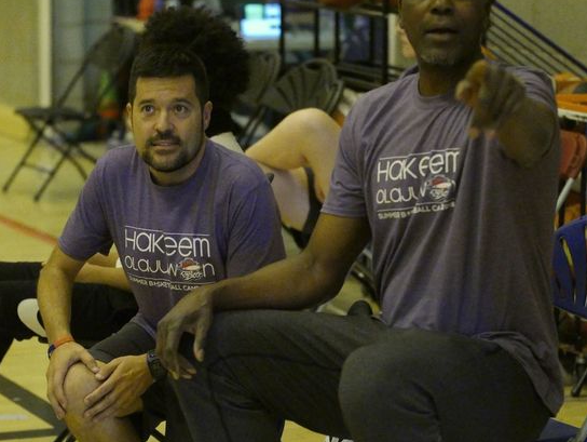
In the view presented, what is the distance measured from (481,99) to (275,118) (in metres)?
6.69

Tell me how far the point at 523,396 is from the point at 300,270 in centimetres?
62

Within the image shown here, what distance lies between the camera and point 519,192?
3692 mm

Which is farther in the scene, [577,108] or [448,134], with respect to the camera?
[577,108]

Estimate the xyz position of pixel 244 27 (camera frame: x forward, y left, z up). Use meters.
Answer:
(12.45, 0.31, 1.22)

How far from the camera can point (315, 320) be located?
3793 millimetres

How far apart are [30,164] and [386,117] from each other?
28.9 ft

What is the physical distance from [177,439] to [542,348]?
83cm

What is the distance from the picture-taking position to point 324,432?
12.9 ft

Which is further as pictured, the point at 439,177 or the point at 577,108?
the point at 577,108

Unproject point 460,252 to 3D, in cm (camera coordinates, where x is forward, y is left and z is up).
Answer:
(372, -31, -6)

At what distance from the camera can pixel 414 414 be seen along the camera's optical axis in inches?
136

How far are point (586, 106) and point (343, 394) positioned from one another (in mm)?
3384

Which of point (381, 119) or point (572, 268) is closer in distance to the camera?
point (381, 119)

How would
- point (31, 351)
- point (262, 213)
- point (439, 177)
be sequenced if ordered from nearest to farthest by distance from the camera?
point (439, 177) → point (262, 213) → point (31, 351)

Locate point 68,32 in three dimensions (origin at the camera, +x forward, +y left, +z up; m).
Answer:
(14.51, 1.65, 1.38)

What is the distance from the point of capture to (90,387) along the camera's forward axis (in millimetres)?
4351

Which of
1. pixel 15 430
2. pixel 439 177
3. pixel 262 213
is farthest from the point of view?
pixel 15 430

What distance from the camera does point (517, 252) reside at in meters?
3.71

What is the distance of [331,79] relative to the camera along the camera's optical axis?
27.4 feet

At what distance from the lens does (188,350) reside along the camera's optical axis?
386 cm

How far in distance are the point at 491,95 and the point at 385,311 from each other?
0.81 m

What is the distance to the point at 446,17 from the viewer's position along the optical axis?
12.5 feet
